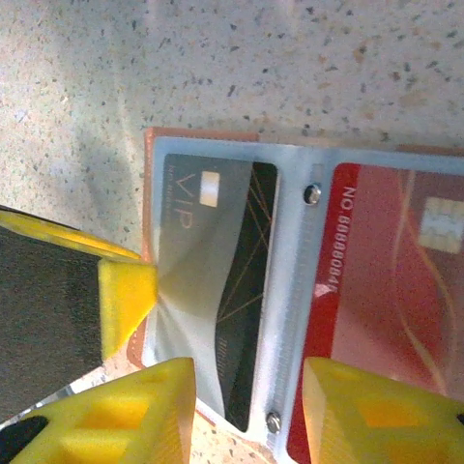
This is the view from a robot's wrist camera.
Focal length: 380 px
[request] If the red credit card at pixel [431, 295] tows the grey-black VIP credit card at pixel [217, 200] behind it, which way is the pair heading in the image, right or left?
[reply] right
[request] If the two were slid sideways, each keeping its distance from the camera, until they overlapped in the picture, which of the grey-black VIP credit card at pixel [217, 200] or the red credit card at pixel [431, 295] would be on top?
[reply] the red credit card
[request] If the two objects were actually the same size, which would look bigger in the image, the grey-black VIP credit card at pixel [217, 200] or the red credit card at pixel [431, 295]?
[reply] the red credit card
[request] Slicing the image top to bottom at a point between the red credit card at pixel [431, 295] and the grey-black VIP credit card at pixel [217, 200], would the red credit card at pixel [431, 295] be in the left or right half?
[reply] right
